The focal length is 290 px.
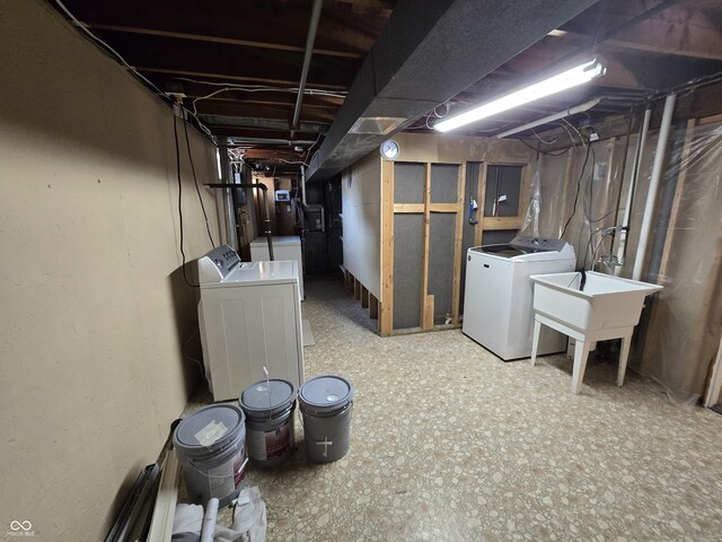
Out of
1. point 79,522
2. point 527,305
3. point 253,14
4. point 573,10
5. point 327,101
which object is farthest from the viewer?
point 527,305

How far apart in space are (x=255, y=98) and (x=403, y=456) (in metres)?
2.75

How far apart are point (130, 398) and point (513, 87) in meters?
2.70

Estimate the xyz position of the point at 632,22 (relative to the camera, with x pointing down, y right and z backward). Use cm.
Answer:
(-119, 130, -138)

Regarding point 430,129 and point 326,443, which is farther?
point 430,129

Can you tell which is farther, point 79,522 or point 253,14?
point 253,14

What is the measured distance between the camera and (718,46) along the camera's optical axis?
1621 mm

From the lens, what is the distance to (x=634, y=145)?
2.47 meters

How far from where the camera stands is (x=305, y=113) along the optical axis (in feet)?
8.75

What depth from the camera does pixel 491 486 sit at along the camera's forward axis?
5.06 feet

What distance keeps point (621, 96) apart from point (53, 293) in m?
3.61

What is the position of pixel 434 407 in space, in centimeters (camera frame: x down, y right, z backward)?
(102, 55, -216)

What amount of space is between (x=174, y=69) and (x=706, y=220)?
3673 mm

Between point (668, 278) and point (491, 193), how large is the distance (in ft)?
5.68

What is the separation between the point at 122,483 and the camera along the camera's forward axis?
1318 mm

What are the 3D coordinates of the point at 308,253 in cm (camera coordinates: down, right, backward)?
(-40, -120, -660)

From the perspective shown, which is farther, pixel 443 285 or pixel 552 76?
pixel 443 285

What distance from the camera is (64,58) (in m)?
1.13

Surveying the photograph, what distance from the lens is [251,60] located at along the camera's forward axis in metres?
1.75

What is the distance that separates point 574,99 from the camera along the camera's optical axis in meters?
2.30

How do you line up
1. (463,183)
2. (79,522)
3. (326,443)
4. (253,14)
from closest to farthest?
(79,522)
(253,14)
(326,443)
(463,183)

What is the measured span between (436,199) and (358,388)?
7.11 ft

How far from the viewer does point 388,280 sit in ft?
10.8
